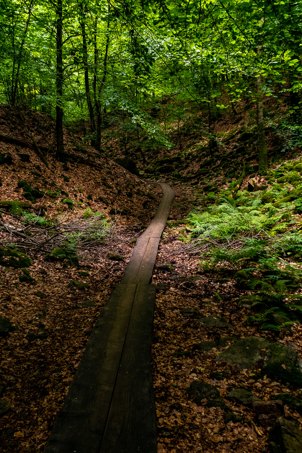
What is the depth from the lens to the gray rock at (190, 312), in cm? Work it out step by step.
Opposite edges: (181, 312), (201, 314)
True span parallel to the image plane ~ 36.2 cm
Span in the image = sqrt((201 - 181)**2 + (314 - 312)**2) = 20 px
Focal length ~ 210 px
Distance = focal length * true span / span in the image = 210 * 36.2 / 20 = 380.1 cm
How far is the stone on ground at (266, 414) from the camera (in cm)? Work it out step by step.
Opposite edges: (252, 406), (283, 406)
True span parallel to the image plane ~ 29.9 cm
Span in the image = 283 - 252 = 31 px
Distance = focal length * true span / span in the image = 210 * 29.9 / 31 = 202.5 cm
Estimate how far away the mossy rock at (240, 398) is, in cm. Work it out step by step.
Opposite edges: (232, 389), (259, 401)
True span parallel to the image plane ~ 31.0 cm
Span in the image = sqrt((259 - 232)**2 + (401 - 389)**2) = 30 px
Distance = focal length * true span / span in the image = 210 * 31.0 / 30 = 217.0 cm
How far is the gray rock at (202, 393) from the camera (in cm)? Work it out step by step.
Opposite edges: (186, 391), (223, 400)
True span parallel to the image plane ~ 43.4 cm
Span in the image = sqrt((223 - 186)**2 + (400 - 391)**2) = 38 px
Distance = focal length * true span / span in the image = 210 * 43.4 / 38 = 239.8 cm
